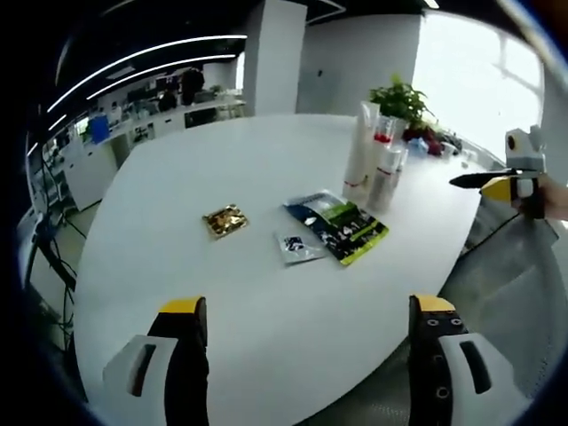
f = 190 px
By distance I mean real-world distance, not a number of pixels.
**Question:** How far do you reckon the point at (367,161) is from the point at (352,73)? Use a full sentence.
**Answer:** The actual distance between the point at (367,161) and the point at (352,73) is close to 284.7 cm.

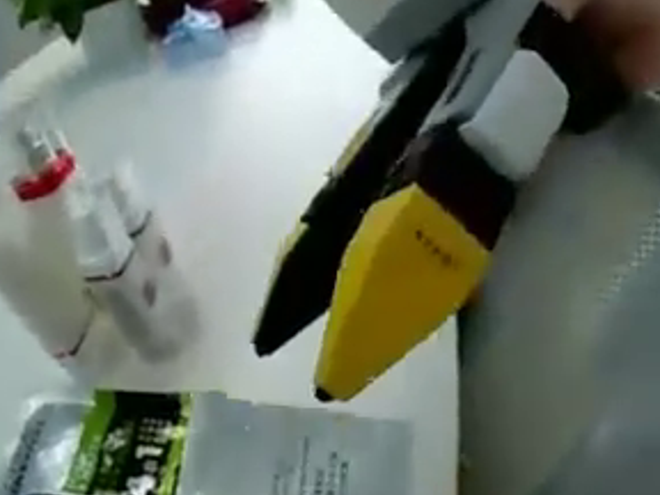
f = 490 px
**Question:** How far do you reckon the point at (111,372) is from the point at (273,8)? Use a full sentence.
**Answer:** The actual distance between the point at (111,372) and the point at (273,8) is close to 89.4 cm.

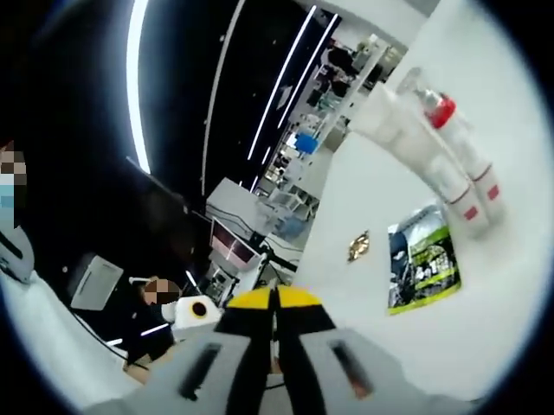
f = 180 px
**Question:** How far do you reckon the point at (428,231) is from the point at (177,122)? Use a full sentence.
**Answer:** The actual distance between the point at (428,231) and the point at (177,122) is close to 291.6 cm.

